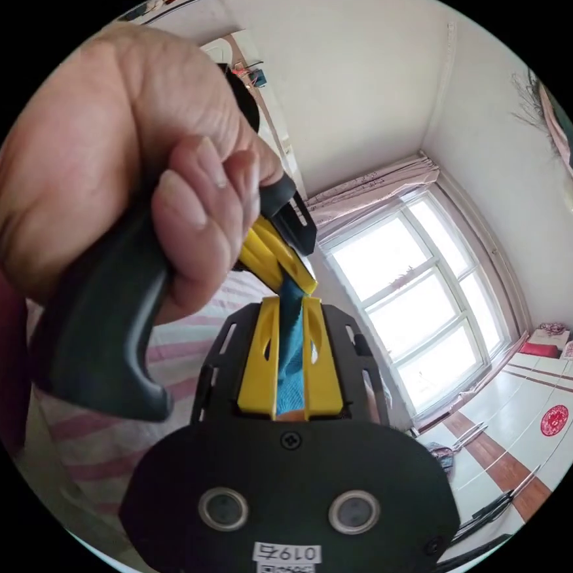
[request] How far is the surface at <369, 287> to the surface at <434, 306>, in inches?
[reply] Approximately 48.8 in
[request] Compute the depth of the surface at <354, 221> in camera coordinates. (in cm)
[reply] Approximately 287.8 cm
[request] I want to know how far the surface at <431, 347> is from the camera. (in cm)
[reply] Approximately 232.3 cm
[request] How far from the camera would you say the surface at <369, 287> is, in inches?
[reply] Approximately 113.4 in
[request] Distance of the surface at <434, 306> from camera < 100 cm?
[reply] No
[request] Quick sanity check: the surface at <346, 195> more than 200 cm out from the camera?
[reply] Yes
